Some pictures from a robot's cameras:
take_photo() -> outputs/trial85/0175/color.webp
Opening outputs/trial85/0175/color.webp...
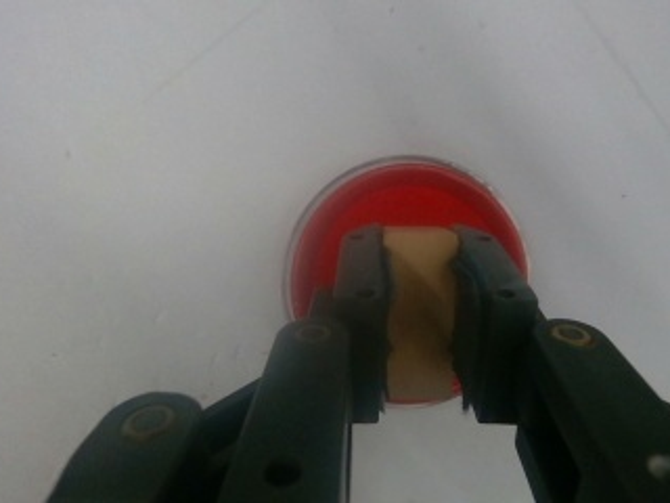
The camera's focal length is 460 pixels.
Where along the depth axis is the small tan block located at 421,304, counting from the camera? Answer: 99 mm
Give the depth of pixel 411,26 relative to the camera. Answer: 151 mm
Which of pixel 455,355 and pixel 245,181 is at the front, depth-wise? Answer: Pixel 455,355
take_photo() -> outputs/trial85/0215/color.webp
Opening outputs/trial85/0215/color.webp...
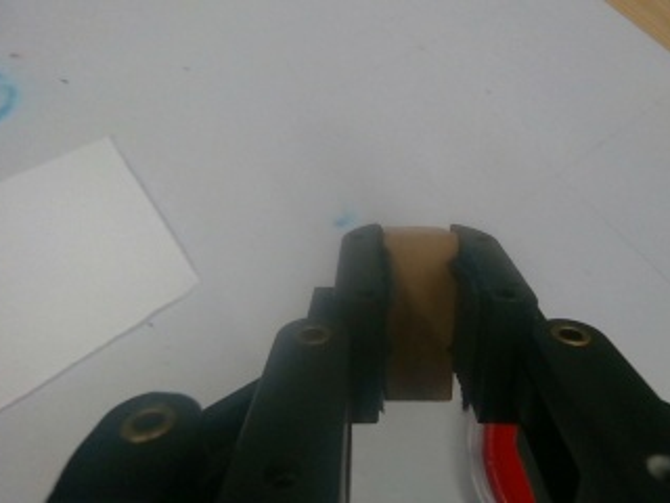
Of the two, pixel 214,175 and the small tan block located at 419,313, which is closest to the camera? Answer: The small tan block located at 419,313
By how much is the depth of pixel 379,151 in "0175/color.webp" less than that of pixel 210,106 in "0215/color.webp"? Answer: 106 mm
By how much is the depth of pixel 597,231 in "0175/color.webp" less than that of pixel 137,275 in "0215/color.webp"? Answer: 55 mm
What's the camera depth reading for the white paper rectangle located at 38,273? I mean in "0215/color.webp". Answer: 214 mm
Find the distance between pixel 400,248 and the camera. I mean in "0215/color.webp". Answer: 103 mm
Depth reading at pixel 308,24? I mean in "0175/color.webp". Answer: 150 mm
